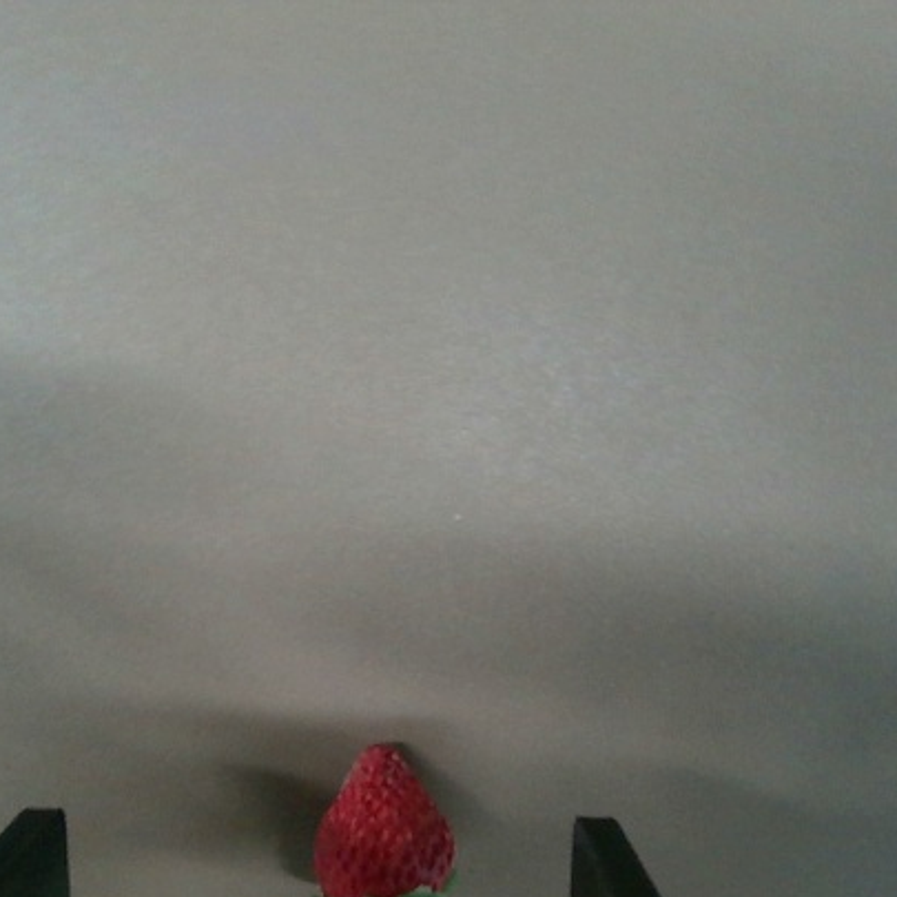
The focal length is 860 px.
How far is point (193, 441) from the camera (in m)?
0.18
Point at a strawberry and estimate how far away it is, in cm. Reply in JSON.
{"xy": [384, 847], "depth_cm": 17.6}
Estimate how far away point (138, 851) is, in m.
0.20
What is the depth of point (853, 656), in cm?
20.4
